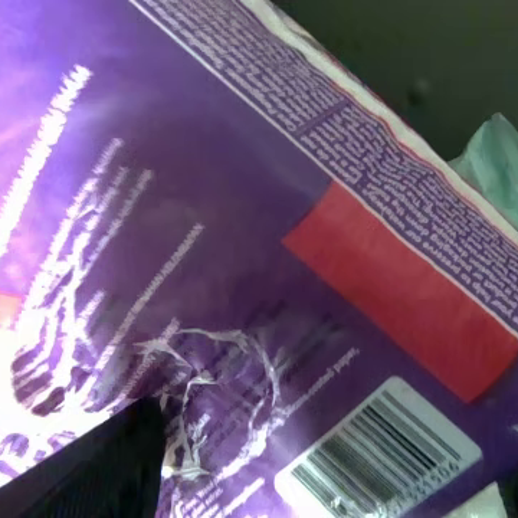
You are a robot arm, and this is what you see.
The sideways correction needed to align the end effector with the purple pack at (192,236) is 20 millimetres to the left.
